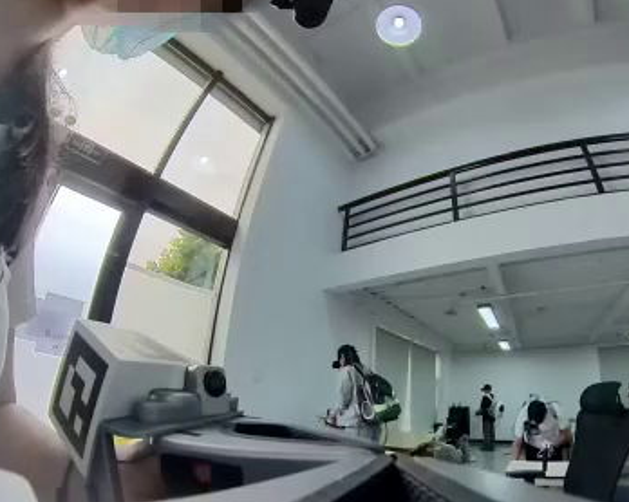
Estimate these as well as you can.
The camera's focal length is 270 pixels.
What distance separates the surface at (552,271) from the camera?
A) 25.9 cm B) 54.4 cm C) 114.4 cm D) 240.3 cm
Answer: D)
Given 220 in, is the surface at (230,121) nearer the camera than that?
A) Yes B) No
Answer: A)
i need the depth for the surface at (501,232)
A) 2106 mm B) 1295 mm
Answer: A)
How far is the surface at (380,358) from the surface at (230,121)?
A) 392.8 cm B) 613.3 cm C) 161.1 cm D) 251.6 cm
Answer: A)
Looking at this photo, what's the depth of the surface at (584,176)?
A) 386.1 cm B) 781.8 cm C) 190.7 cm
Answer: C)
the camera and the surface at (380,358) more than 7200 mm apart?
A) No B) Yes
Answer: A)
